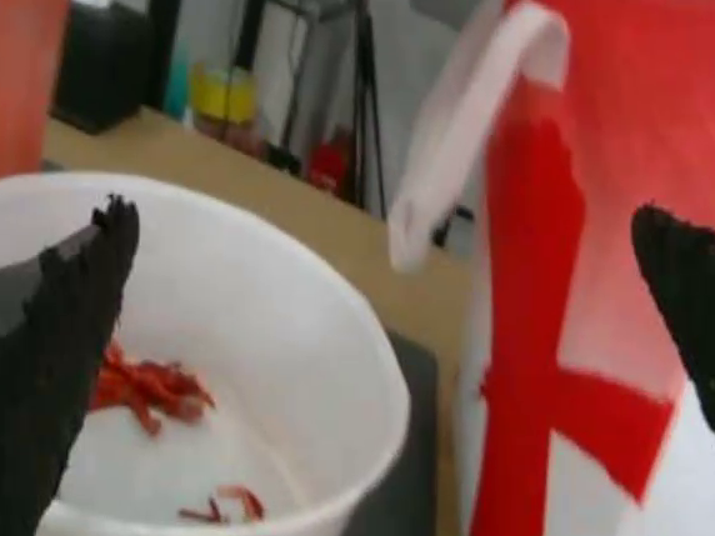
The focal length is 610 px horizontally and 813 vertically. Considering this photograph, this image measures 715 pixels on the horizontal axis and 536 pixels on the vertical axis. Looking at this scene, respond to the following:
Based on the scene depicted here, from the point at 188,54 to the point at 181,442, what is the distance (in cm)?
88.8

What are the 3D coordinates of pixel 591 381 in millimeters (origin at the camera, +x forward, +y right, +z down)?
(227, 86, 31)

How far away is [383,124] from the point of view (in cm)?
286.3

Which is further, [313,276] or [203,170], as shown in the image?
[203,170]

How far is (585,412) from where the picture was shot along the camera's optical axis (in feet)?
0.759

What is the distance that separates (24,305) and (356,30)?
266.2cm

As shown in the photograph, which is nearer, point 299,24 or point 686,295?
point 686,295

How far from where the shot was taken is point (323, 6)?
192.4 cm

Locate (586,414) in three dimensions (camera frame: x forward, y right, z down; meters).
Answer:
(0.231, 0.085, 0.041)

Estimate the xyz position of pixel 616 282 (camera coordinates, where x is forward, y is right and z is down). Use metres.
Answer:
(0.215, 0.090, 0.004)

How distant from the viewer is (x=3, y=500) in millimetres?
82

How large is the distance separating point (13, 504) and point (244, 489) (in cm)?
27.9

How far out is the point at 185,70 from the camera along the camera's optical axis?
1.082 metres

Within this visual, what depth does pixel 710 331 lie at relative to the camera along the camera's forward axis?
0.349 feet

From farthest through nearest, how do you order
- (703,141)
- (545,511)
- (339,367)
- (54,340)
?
1. (339,367)
2. (545,511)
3. (703,141)
4. (54,340)

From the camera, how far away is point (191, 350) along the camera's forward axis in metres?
0.394

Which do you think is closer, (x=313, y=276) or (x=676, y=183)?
(x=676, y=183)

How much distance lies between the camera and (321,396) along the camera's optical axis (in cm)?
35.8

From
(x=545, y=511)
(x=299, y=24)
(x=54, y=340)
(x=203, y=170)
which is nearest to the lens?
(x=54, y=340)

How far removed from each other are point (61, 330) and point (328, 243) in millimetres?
619

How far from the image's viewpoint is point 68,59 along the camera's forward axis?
0.629 meters

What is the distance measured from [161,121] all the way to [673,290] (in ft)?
2.512

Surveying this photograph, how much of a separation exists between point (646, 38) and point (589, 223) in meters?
0.052
